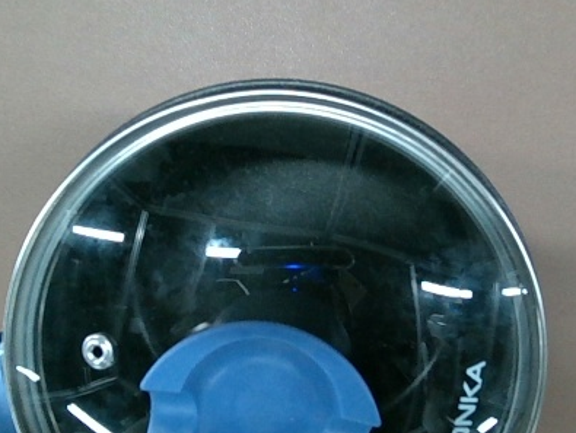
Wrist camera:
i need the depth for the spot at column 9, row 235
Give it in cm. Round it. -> 27 centimeters
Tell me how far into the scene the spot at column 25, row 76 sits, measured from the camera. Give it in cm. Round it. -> 26 centimeters
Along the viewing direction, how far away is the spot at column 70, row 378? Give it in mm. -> 190 millimeters
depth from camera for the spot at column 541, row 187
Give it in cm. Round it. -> 25 centimeters
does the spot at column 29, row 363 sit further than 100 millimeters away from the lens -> yes
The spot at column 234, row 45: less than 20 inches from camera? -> yes
